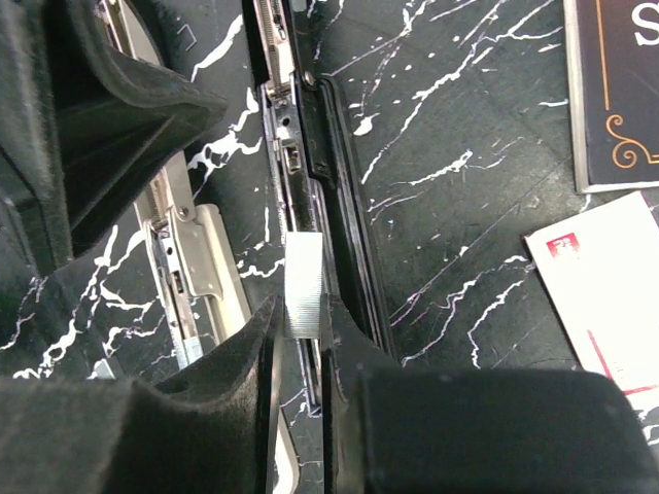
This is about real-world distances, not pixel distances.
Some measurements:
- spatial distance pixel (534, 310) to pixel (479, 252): 3 cm.
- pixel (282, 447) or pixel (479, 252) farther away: Pixel (282, 447).
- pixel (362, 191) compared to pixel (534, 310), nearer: Pixel (534, 310).
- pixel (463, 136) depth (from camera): 18 cm.
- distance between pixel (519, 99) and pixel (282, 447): 18 cm.
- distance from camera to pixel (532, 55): 17 cm.
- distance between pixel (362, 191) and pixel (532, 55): 8 cm.
